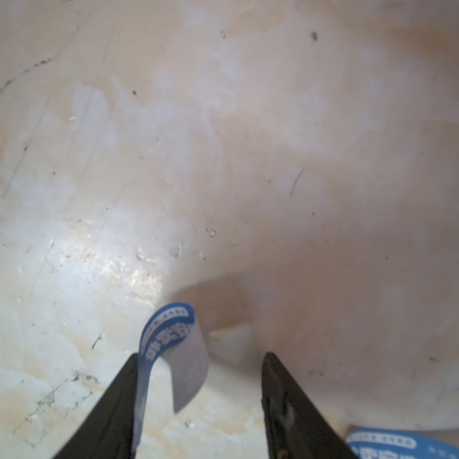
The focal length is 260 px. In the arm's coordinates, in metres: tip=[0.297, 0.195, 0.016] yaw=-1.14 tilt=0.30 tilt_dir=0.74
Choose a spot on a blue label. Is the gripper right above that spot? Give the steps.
Blue label: pixel (171, 345)
Spot straight below the gripper: (200, 369)
Offset right in the image ≈ -0.009 m
Offset up in the image ≈ 0.011 m
Image right, in the arm's axes = (cos(yaw), sin(yaw)) = (cos(-1.14), sin(-1.14)) = (0.418, -0.909)
Image up, in the arm's axes = (-sin(yaw), cos(yaw)) = (0.909, 0.418)
Move = offset right × image right + offset up × image up = -0.009 × (0.418, -0.909) + 0.011 × (0.909, 0.418) = (0.006, 0.013) m
Target = tip + move = (0.297, 0.195) + (0.006, 0.013) = (0.303, 0.208) m
Distance to move = √(0.006² + 0.013²) = 0.014 m
Lined up (within 0.02 m)? 0.014 < 0.02, so yes
